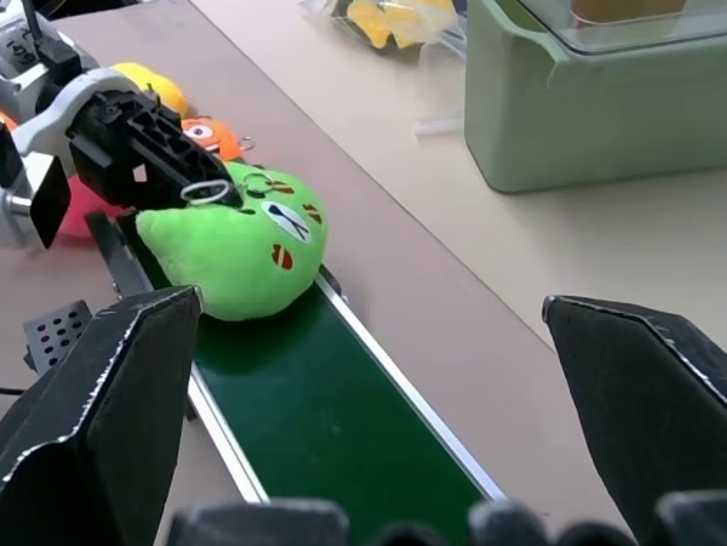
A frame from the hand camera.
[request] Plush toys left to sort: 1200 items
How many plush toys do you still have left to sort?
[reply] There are 1200 plush toys left to sort.
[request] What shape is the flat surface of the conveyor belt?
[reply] Rectangular
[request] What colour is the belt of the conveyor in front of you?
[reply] Dark green
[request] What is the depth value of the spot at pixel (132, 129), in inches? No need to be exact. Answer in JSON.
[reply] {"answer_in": 12}
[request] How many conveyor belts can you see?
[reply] There is one conveyor belt.
